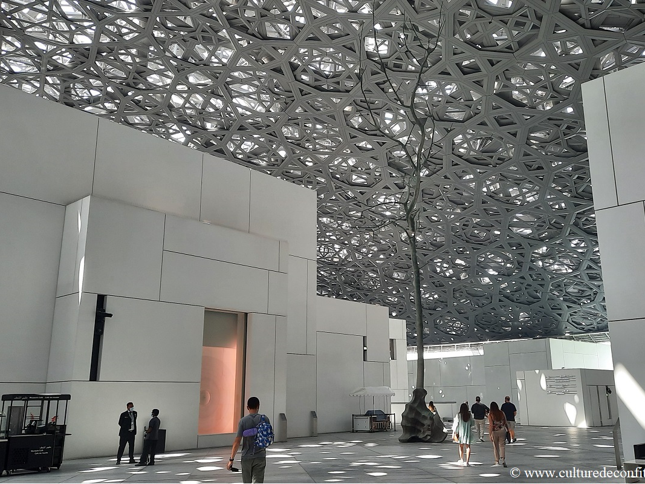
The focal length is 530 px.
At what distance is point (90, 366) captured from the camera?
1325 centimetres

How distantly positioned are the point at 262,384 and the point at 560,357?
2387cm

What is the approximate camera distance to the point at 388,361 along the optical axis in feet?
84.5

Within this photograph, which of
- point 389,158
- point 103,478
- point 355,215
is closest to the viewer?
point 103,478

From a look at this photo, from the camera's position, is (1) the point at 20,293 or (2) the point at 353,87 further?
(2) the point at 353,87

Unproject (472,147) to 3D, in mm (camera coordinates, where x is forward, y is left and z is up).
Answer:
(28874, -8189, 5131)

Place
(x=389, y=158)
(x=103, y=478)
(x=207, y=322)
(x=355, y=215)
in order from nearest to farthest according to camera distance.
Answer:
(x=103, y=478), (x=207, y=322), (x=389, y=158), (x=355, y=215)

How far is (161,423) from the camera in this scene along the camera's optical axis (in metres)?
14.5

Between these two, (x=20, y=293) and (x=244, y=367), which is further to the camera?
(x=244, y=367)

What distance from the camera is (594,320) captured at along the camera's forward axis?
146ft

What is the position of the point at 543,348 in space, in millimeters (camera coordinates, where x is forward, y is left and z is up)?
(32822, -13767, -6599)

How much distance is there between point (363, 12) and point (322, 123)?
790cm

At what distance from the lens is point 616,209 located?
10.1 meters

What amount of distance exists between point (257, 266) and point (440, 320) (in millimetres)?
35066

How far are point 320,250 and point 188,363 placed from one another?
3007 centimetres

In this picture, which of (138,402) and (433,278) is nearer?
(138,402)

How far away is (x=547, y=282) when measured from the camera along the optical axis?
1612 inches

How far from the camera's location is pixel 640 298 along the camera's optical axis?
9485 millimetres

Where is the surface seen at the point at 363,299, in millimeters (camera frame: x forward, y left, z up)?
(51032, -3904, -5491)

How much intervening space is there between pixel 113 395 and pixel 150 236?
4.38m

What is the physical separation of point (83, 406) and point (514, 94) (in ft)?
71.7

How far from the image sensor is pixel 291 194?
21463 mm

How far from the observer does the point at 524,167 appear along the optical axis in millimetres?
29336
